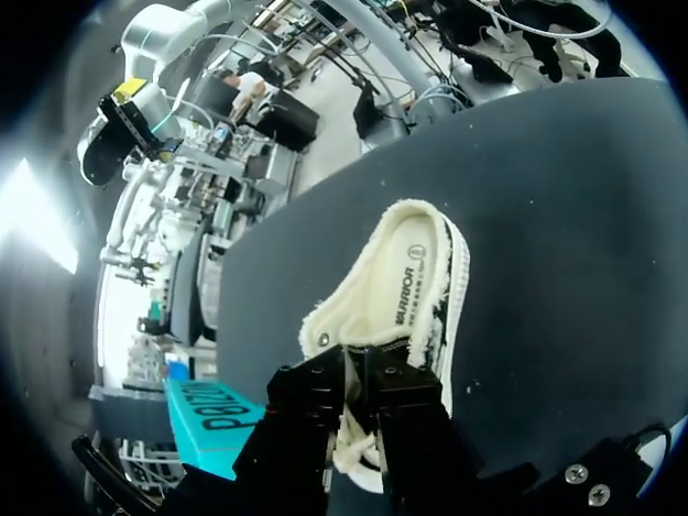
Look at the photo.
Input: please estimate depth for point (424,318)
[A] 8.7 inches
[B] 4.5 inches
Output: B
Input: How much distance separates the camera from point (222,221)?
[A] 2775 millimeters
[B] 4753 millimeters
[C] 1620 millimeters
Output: A
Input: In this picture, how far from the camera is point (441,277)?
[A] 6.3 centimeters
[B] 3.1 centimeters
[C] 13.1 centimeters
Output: C
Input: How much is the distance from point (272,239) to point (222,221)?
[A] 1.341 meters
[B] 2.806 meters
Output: B
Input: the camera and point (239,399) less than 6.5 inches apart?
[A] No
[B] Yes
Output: A
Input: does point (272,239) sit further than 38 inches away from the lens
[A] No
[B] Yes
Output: A
